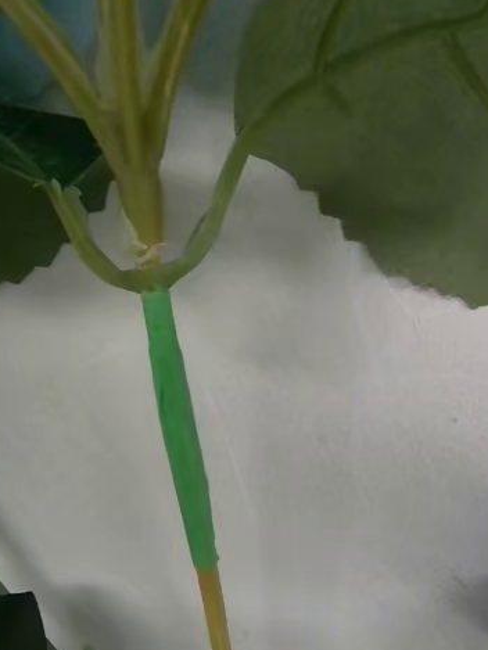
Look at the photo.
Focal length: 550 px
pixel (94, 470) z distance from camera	10.8 cm
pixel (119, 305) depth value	10.1 cm
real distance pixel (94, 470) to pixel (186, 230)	5.0 cm
